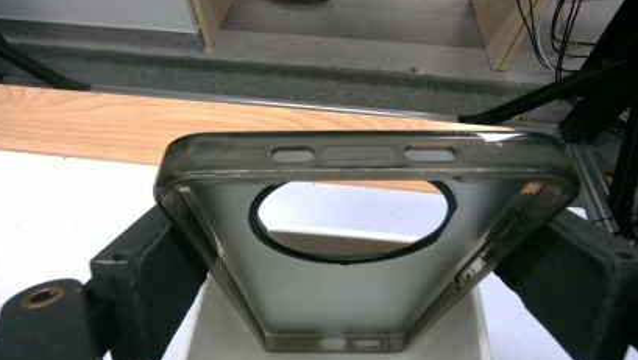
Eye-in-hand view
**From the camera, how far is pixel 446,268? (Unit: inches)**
It's roughly 3.5 inches from the lens.

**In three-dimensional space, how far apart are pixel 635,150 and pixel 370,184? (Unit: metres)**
Roughly 1.000 metres in a straight line.

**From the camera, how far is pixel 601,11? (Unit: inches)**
Depth: 59.6 inches.

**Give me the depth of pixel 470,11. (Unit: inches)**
Depth: 63.8 inches.

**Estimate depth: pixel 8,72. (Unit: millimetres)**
The camera is 1305 millimetres from pixel 8,72.

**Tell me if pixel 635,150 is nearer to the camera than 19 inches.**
No

